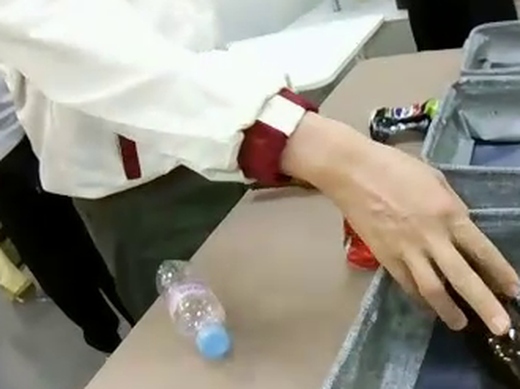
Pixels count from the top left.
Q: Tell me if the small plastic bottle @ column 196, row 309 would slide into a 3 centimeters opening without touching the sides.
A: No.
Q: What's the distance from my viewpoint to the small plastic bottle @ column 196, row 309?
A: 59.0 centimeters.
